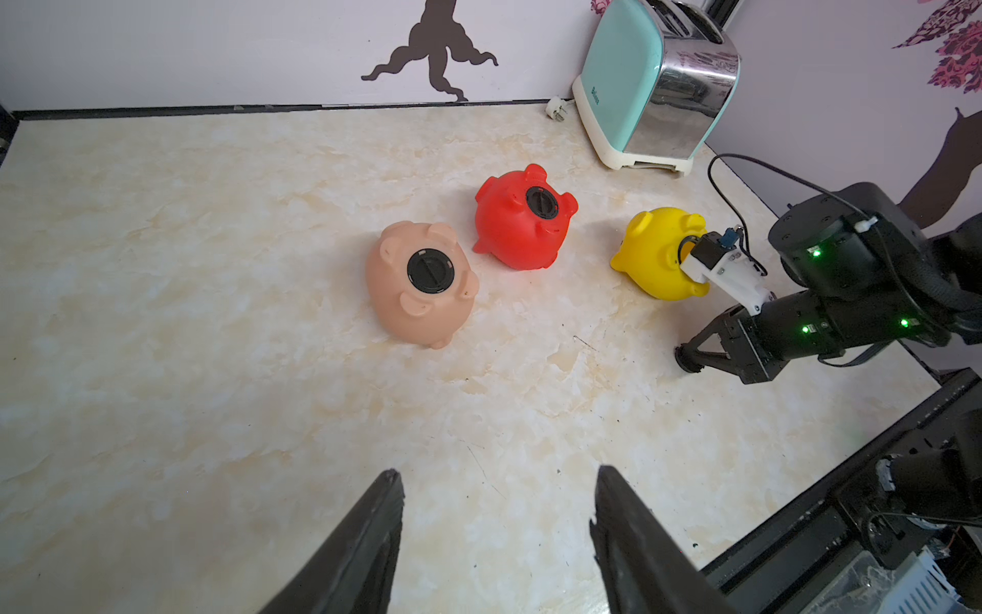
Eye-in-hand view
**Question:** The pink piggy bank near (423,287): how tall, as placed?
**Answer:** 0.105 meters.

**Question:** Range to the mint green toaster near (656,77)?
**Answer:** 0.505 meters.

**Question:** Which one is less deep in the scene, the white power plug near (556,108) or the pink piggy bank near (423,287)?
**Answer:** The pink piggy bank.

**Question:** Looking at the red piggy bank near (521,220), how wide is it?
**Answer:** 0.116 meters.

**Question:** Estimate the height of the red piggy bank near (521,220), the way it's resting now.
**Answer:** 0.102 meters.

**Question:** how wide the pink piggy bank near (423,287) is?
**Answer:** 0.096 meters.

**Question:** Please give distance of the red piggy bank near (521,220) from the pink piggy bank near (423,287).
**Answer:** 0.137 meters.

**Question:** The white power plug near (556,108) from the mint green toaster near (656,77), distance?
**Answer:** 0.198 meters.

